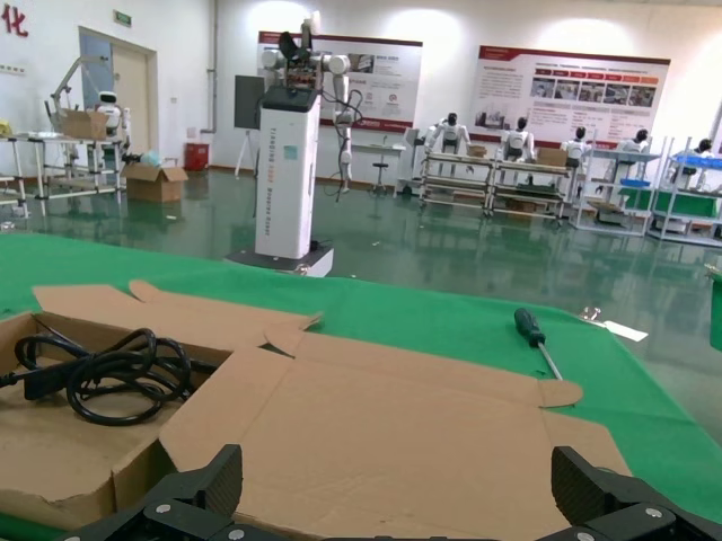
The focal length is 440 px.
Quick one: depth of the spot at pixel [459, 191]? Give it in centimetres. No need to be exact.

613 centimetres or so.

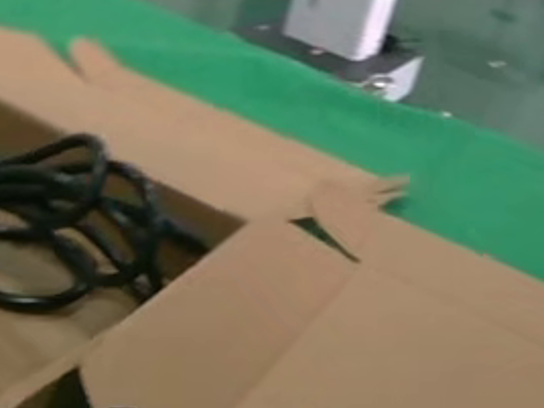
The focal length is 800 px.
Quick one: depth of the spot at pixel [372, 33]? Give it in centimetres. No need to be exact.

254 centimetres or so.

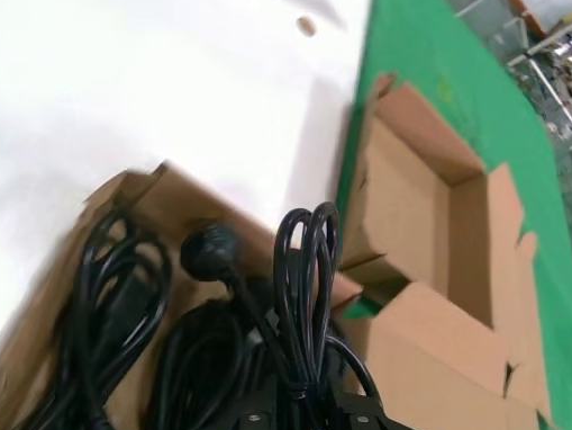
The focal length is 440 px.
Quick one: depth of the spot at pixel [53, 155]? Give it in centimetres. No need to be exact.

27 centimetres or so.

